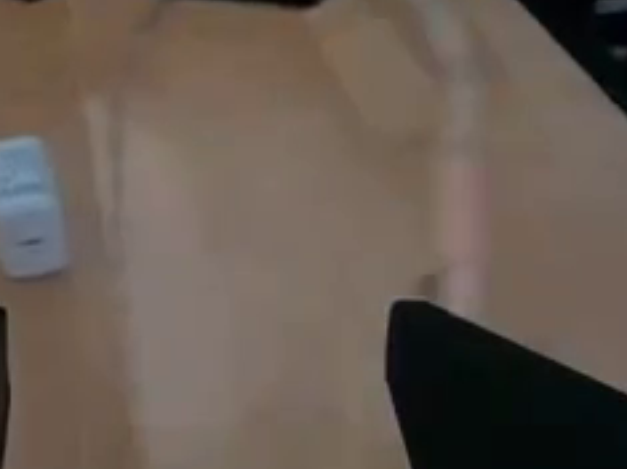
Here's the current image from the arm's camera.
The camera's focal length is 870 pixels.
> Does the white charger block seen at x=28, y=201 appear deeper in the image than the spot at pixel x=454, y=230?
No
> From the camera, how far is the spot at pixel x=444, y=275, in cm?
Looks like 36.5 cm.
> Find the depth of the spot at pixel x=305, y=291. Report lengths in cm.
The depth is 35.4 cm.
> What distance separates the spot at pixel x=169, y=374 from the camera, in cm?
32.0 cm.
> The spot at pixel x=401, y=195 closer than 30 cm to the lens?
No
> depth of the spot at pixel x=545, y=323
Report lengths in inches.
About 13.8 in from the camera.
